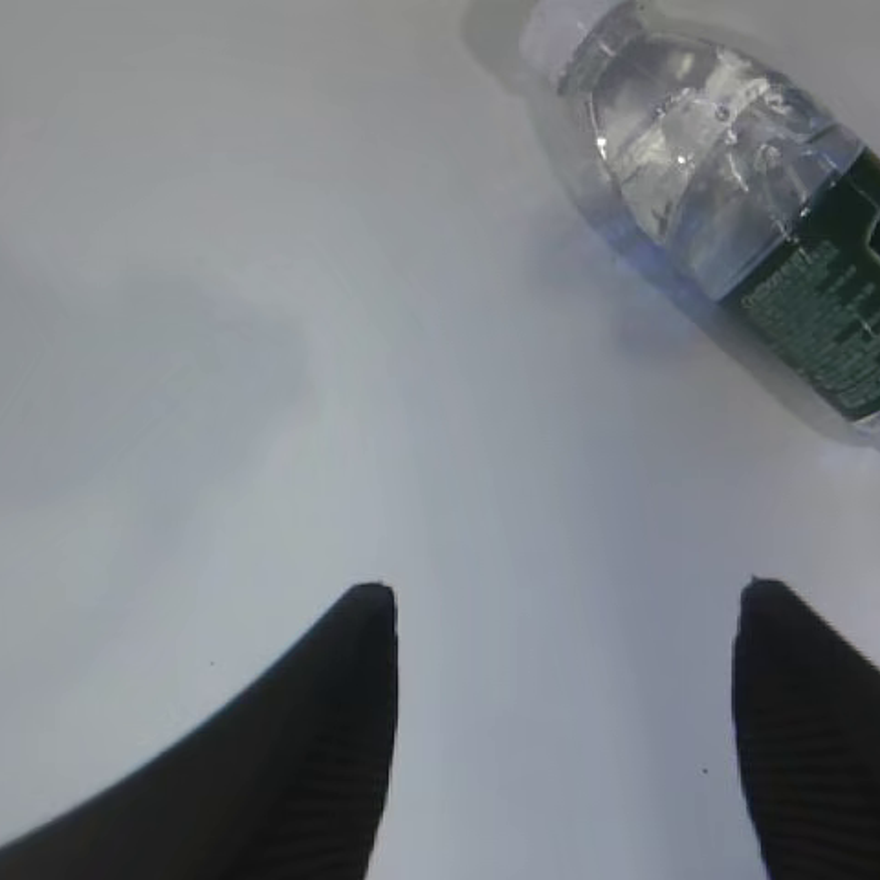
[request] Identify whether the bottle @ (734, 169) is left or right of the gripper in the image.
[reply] right
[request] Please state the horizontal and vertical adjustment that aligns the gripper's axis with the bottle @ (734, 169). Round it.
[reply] right 5 centimeters and up 5 centimeters
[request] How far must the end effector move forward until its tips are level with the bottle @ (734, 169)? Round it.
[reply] about 15 centimeters
